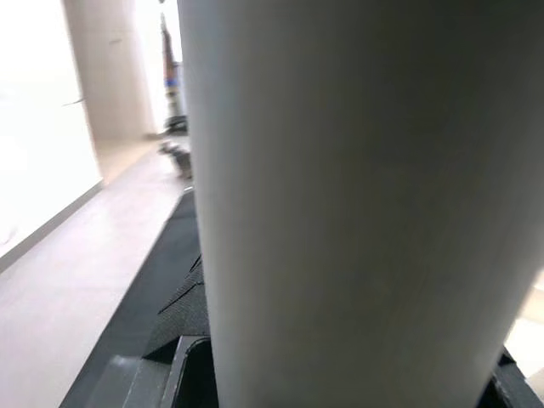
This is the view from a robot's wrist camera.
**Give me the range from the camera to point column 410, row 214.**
4.5 centimetres

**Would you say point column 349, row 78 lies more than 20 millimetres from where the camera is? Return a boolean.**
true

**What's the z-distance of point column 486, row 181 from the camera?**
4.3 centimetres

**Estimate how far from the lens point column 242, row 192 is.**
4.9 centimetres

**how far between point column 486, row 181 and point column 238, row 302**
4.1 centimetres

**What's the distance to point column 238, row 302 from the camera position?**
5.7 centimetres

